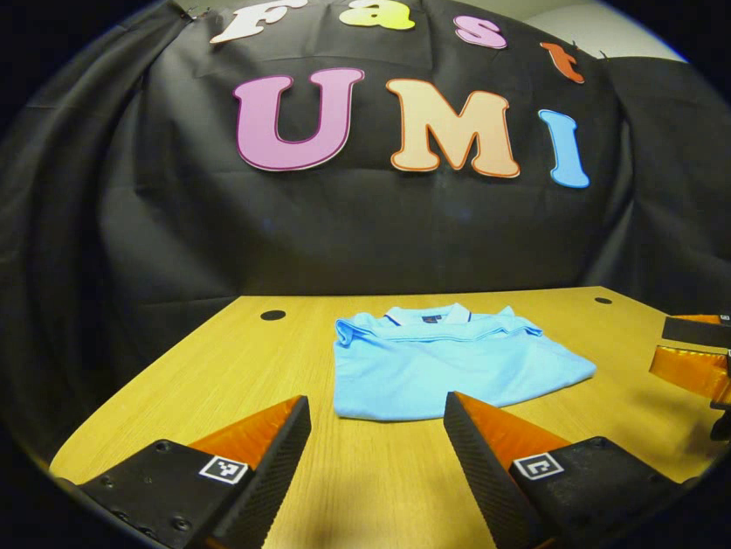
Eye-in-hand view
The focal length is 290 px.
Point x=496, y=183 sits 22.7 in from the camera.
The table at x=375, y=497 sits 5.4 in from the camera.
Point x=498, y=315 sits 18.1 in from the camera.
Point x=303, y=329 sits 17.7 in from the camera.
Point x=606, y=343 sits 12.4 in from the camera.
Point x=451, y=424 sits 5.0 in from the camera.
